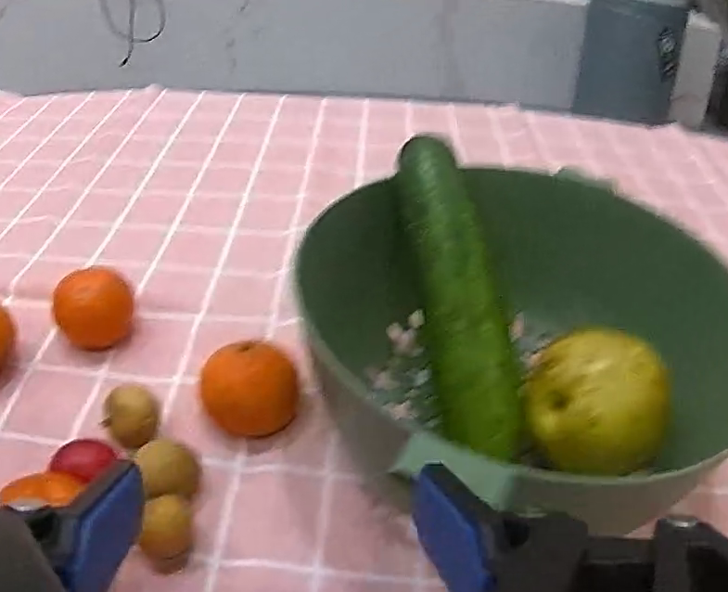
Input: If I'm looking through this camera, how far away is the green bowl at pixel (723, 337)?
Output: 0.271 metres
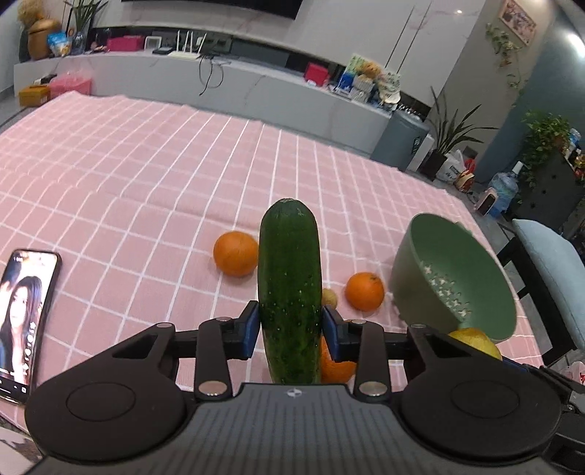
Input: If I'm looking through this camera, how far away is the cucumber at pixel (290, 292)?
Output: 0.127 metres
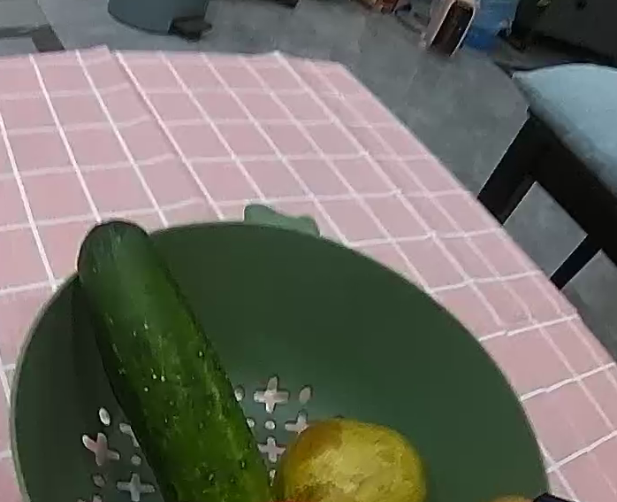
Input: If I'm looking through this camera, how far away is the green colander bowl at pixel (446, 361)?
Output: 0.278 metres
